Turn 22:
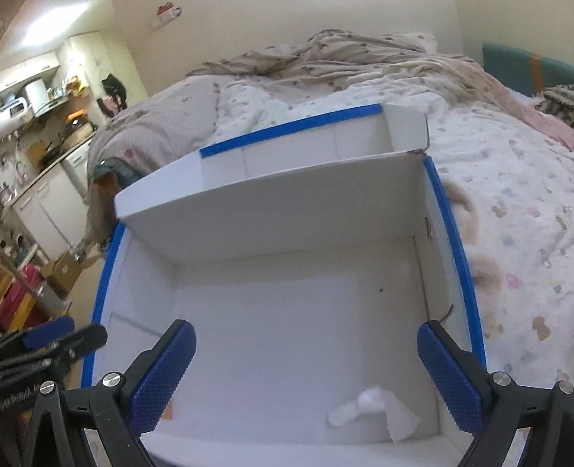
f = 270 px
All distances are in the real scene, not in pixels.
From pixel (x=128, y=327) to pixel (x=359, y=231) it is 288 millimeters.
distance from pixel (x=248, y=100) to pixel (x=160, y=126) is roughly 419 millimeters
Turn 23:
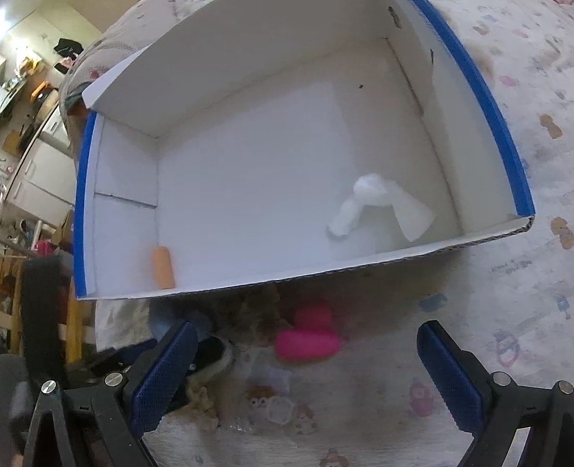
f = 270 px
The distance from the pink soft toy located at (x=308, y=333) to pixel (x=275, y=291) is 55 millimeters.
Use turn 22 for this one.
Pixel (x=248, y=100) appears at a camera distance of 919 millimeters.
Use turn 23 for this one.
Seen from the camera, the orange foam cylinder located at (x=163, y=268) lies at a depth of 284 millimeters.
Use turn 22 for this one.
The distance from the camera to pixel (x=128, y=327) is 261 millimeters.
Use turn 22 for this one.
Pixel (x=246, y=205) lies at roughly 255 millimeters from the camera.
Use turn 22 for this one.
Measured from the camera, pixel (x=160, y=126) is 614 millimeters away.
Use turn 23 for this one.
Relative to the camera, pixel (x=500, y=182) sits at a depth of 83 millimeters.
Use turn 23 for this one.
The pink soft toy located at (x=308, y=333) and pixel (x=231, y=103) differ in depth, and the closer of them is the pink soft toy located at (x=308, y=333).
